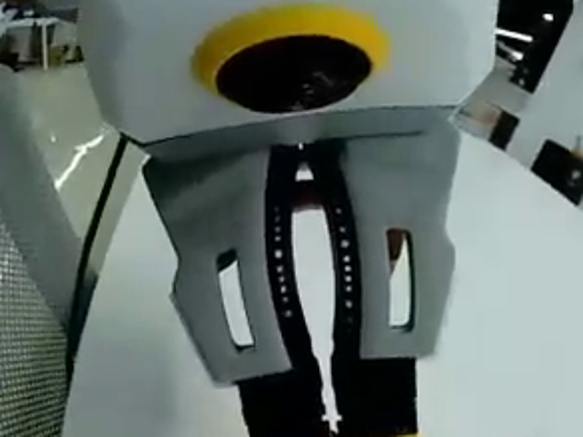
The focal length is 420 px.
1. The point at x=390, y=218 and the point at x=112, y=360: which one is nearer to the camera?
Pretty sure it's the point at x=390, y=218.
2. Find the depth of the point at x=28, y=60. Report lengths in m. A rough figure will do.
Estimated at 3.69m.
3. 0.1m: is the point at x=64, y=304 farther than that from the camera?
Yep.
4. Of the point at x=26, y=258 and the point at x=450, y=206, which is a longer way from the camera?
The more distant is the point at x=450, y=206.
5. From the point at x=26, y=258, how far is the point at x=64, y=304 (m)? A rough figure will do.
About 0.05m, straight-line.
6. what depth is the point at x=82, y=190 at
Report lengths in m. A rough figure will do.
Depth: 1.73m.
7. Calculate the distance from the point at x=82, y=190 to the point at x=390, y=218. Report lengths in m. A rough figure will do.
Just about 1.89m.
